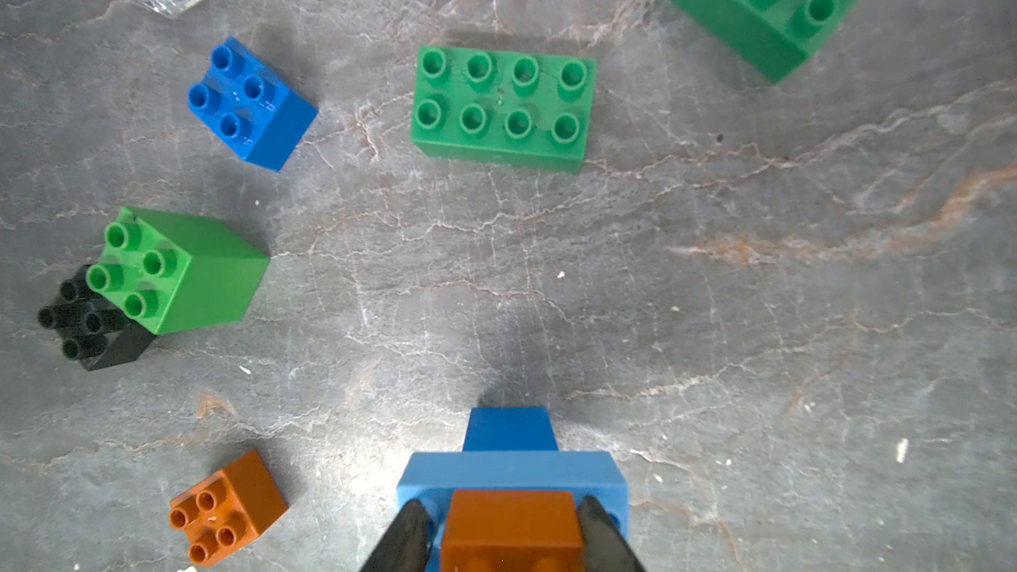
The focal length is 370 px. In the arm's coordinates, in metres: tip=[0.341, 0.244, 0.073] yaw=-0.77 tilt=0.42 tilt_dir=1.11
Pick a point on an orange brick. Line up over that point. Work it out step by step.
Orange brick: pixel (512, 541)
Going straight down, the gripper lands at: (503, 515)
Offset right in the image ≈ 0.003 m
Offset up in the image ≈ 0.003 m
Image right, in the arm's axes = (cos(yaw), sin(yaw)) = (cos(-0.77), sin(-0.77)) = (0.718, -0.696)
Image up, in the arm's axes = (-sin(yaw), cos(yaw)) = (0.696, 0.718)
Move = offset right × image right + offset up × image up = 0.003 × (0.718, -0.696) + 0.003 × (0.696, 0.718) = (0.004, 0.000) m
New position = tip + move = (0.341, 0.244) + (0.004, 0.000) = (0.345, 0.244) m
Distance to move = √(0.004² + 0.000²) = 0.004 m
Already lined up (within 0.02 m)? 0.004 < 0.02, so yes
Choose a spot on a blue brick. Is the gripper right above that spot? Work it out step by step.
Blue brick: pixel (509, 430)
Going straight down, the gripper lands at: (503, 515)
Offset right in the image ≈ -0.005 m
Offset up in the image ≈ 0.002 m
Image right, in the arm's axes = (cos(yaw), sin(yaw)) = (cos(-0.77), sin(-0.77)) = (0.718, -0.696)
Image up, in the arm's axes = (-sin(yaw), cos(yaw)) = (0.696, 0.718)
Move = offset right × image right + offset up × image up = -0.005 × (0.718, -0.696) + 0.002 × (0.696, 0.718) = (-0.002, 0.005) m
New position = tip + move = (0.341, 0.244) + (-0.002, 0.005) = (0.339, 0.249) m
Distance to move = √((-0.002)² + 0.005²) = 0.005 m
Lined up (within 0.02 m)? 0.005 < 0.02, so yes
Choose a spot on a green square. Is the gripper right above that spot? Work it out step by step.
Green square: pixel (180, 269)
Going straight down, the gripper lands at: (503, 515)
Offset right in the image ≈ -0.119 m
Offset up in the image ≈ 0.058 m
Image right, in the arm's axes = (cos(yaw), sin(yaw)) = (cos(-0.77), sin(-0.77)) = (0.718, -0.696)
Image up, in the arm's axes = (-sin(yaw), cos(yaw)) = (0.696, 0.718)
Move = offset right × image right + offset up × image up = -0.119 × (0.718, -0.696) + 0.058 × (0.696, 0.718) = (-0.045, 0.124) m
New position = tip + move = (0.341, 0.244) + (-0.045, 0.124) = (0.296, 0.368) m
Distance to move = √((-0.045)² + 0.124²) = 0.132 m
Lined up (within 0.02 m)? 0.132 ≥ 0.02, so no
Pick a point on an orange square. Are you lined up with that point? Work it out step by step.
Orange square: pixel (228, 508)
Going straight down, the gripper lands at: (503, 515)
Offset right in the image ≈ -0.124 m
Offset up in the image ≈ -0.037 m
Image right, in the arm's axes = (cos(yaw), sin(yaw)) = (cos(-0.77), sin(-0.77)) = (0.718, -0.696)
Image up, in the arm's axes = (-sin(yaw), cos(yaw)) = (0.696, 0.718)
Move = offset right × image right + offset up × image up = -0.124 × (0.718, -0.696) + (-0.037) × (0.696, 0.718) = (-0.115, 0.060) m
New position = tip + move = (0.341, 0.244) + (-0.115, 0.060) = (0.226, 0.304) m
Distance to move = √((-0.115)² + 0.060²) = 0.130 m
Lined up (within 0.02 m)? 0.130 ≥ 0.02, so no
